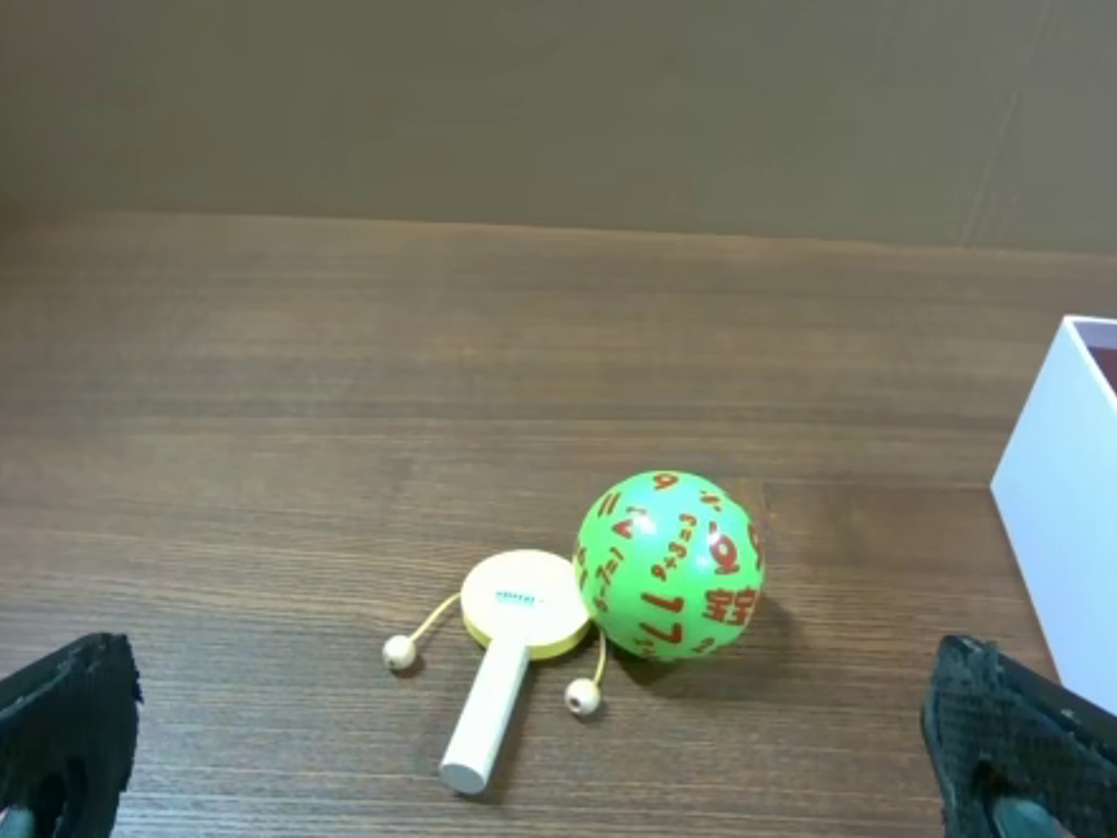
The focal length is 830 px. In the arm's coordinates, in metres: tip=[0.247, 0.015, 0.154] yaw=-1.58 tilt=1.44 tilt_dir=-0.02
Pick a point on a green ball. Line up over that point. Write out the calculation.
Green ball: at (667, 548)
Where the gripper would land: below the picture
Offset right in the picture: about 0.045 m
Offset up in the picture: about 0.130 m
Picture right, in the arm's axes = (cos(yaw), sin(yaw)) = (cos(-1.58), sin(-1.58)) = (-0.009, -1.000)
Picture up, in the arm's axes = (-sin(yaw), cos(yaw)) = (1.000, -0.009)
Move = offset right * picture right + offset up * picture up = 0.045 * (-0.009, -1.000) + 0.130 * (1.000, -0.009) = (0.130, -0.046) m
Goal = tip + move = (0.247, 0.015) + (0.130, -0.046) = (0.377, -0.031) m
Distance to move = sqrt(0.130^2 + (-0.046)^2) = 0.138 m
Lined up before moving (within 0.02 m)? 0.138 >= 0.02, so no
